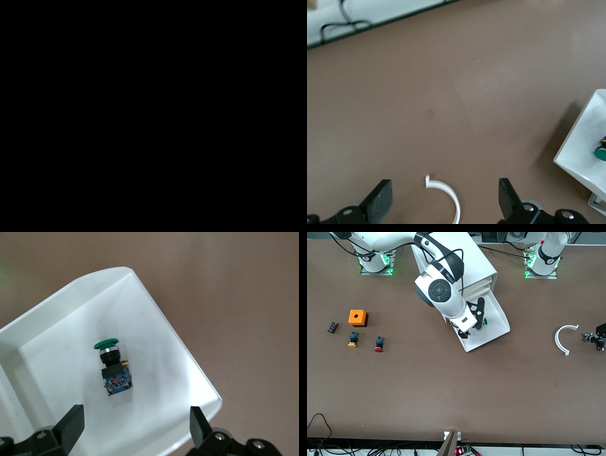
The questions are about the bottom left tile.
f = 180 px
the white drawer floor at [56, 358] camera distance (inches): 11.7
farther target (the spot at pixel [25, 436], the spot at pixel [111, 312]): spot at pixel [111, 312]
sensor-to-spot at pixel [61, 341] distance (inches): 11.8
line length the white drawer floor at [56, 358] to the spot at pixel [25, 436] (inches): 4.8
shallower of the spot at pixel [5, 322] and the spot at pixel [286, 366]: spot at pixel [286, 366]
